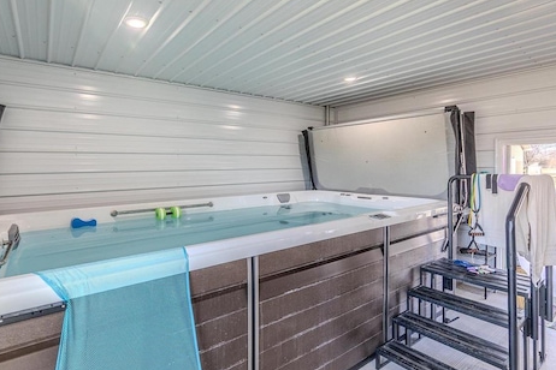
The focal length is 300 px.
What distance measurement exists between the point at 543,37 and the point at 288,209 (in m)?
3.03

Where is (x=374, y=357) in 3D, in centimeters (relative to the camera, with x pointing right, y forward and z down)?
(67, 238, 124)

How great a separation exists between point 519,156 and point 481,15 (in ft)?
7.51

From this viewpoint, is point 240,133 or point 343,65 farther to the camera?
point 240,133

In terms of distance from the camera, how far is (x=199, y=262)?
53.7 inches

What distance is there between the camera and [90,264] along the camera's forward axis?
1091 mm

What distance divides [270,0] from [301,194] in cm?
319

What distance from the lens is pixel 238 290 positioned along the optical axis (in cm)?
152

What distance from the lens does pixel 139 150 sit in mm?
3245

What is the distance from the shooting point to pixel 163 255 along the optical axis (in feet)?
4.09

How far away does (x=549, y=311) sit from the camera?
245 cm

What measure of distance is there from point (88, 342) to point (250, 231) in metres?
1.62

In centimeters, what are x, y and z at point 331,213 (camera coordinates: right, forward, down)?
(65, 407, 35)

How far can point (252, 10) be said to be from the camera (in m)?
1.93

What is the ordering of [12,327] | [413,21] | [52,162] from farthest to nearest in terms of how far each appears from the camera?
[52,162] > [413,21] > [12,327]

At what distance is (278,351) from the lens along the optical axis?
5.64 feet

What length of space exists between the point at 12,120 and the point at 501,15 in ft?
13.1

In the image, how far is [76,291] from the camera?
103 centimetres

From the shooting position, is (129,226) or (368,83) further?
(368,83)

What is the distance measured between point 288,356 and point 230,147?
112 inches

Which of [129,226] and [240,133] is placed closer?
[129,226]

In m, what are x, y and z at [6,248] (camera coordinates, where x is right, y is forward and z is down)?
(-1.81, 1.84, 0.42)

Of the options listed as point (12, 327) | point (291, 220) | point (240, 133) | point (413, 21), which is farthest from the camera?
point (240, 133)
